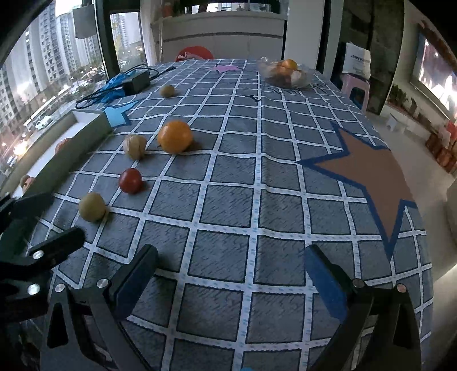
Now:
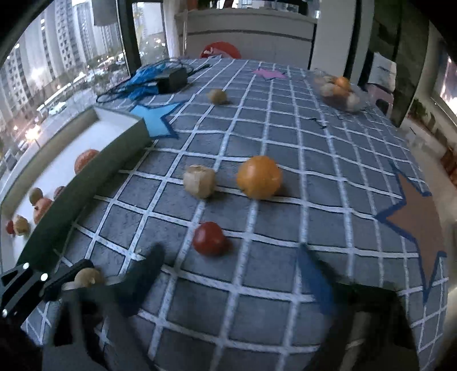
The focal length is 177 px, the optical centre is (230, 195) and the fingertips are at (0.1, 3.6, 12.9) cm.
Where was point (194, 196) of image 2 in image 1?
[131, 158]
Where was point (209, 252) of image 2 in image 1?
[129, 190]
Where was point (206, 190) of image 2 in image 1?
[136, 150]
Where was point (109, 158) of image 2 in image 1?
[79, 142]
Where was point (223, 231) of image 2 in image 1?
[143, 176]
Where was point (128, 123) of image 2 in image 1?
[94, 117]
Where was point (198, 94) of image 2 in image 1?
[156, 91]
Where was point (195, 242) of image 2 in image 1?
[119, 183]
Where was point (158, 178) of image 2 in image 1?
[111, 152]
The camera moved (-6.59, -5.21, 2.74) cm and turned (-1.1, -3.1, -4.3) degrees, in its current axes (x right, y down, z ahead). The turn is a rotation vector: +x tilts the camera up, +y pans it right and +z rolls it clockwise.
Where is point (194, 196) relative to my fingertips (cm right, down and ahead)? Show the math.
In image 1: (131, 158)
Lens distortion: too large to triangulate
Depth by eye ~ 14.0 cm
Right of the camera = (x - centre x) * depth / focal length = (194 - 230) * 14.0 / 177 = -2.8 cm
Down from the camera = (y - centre y) * depth / focal length = (196 - 195) * 14.0 / 177 = 0.1 cm
Offset = (right, down, depth) - fingertips = (-2.8, 0.1, 14.0) - (0.1, 3.6, 12.9) = (-2.9, -3.5, 1.1) cm
Would the fingertips close on that exact spot? no
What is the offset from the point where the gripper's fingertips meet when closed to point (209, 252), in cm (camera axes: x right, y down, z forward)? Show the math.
In image 1: (129, 190)
Lens distortion: too large to triangulate
Depth by eye ~ 11.3 cm
Right of the camera ~ -1.4 cm
Down from the camera ~ 3.9 cm
Offset = (right, down, depth) - fingertips = (-1.4, 3.9, 11.3) - (0.1, 3.6, 12.9) = (-1.5, 0.3, -1.6) cm
Would the fingertips close on that exact spot? yes
